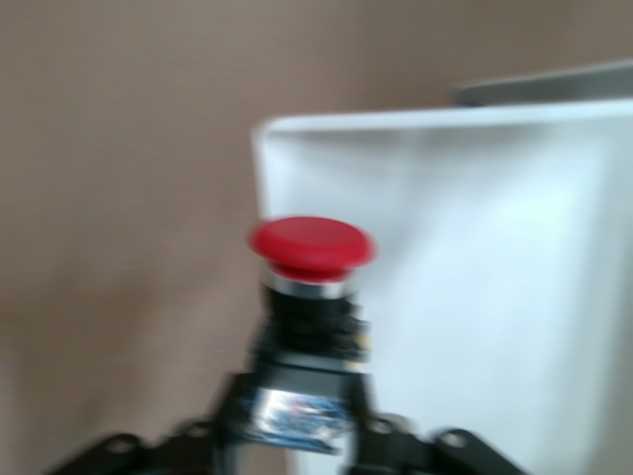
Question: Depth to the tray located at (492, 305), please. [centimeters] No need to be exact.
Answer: About 21cm

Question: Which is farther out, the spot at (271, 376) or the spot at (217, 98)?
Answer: The spot at (217, 98)

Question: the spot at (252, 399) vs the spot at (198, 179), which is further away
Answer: The spot at (198, 179)

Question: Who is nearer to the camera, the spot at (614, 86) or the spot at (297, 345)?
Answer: The spot at (297, 345)

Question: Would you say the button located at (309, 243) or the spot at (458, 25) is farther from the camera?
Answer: The spot at (458, 25)

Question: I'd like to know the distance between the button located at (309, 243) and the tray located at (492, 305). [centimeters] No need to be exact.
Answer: About 13cm

